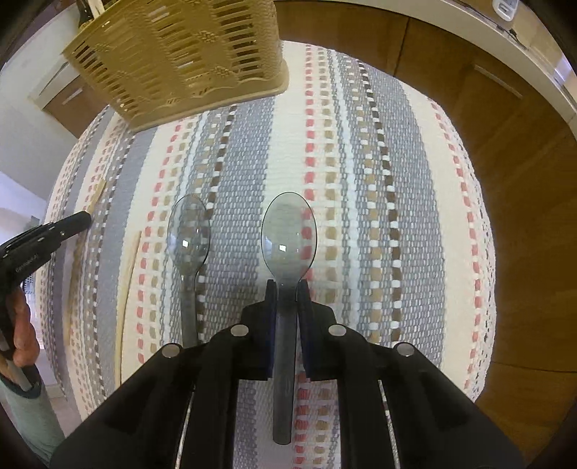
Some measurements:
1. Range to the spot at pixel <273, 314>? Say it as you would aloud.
nine centimetres
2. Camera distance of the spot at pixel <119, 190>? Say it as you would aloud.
seventeen centimetres
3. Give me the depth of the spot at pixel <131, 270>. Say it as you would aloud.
fifteen centimetres
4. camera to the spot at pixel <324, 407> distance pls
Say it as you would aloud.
eleven centimetres
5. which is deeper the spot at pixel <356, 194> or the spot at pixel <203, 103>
the spot at pixel <203, 103>
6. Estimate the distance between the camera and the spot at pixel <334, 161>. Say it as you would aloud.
fifteen centimetres
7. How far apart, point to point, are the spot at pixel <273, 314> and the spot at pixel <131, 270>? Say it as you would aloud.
thirteen centimetres
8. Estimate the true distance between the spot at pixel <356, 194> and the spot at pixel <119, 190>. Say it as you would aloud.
twenty-two centimetres
